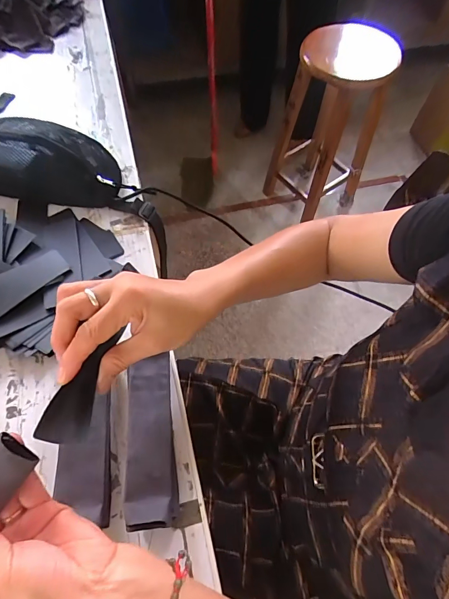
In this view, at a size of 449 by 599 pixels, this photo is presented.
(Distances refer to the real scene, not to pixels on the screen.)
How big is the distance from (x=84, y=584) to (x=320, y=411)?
31.0 centimetres

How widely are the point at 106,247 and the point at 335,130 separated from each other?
918 mm

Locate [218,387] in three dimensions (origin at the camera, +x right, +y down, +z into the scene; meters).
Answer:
(-0.009, 0.134, 0.543)

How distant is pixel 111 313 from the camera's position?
0.270m

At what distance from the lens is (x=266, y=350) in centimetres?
119.8

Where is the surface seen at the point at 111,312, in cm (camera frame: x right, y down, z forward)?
(-8.5, 0.9, 27.0)

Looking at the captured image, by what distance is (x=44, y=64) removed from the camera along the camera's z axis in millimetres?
747

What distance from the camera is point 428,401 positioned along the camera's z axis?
9.89 inches

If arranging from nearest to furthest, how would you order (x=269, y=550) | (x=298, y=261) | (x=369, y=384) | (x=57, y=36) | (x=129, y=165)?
(x=369, y=384) < (x=298, y=261) < (x=269, y=550) < (x=129, y=165) < (x=57, y=36)

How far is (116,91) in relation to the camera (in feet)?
2.250

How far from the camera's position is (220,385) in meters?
0.545

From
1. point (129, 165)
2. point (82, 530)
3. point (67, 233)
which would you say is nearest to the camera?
point (82, 530)

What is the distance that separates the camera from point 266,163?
172.3 centimetres

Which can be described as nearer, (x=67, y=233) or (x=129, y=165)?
(x=67, y=233)

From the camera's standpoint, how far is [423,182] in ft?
4.871

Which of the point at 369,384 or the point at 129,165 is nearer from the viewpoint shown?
the point at 369,384

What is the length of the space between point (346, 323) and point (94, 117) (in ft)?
3.253

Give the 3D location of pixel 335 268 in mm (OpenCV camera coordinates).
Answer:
(138, -39, 447)

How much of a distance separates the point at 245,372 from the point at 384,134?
1506mm

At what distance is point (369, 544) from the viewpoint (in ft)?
0.842

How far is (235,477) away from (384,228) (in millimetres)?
407

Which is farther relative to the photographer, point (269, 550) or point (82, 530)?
point (269, 550)

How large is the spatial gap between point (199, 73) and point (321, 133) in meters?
0.702
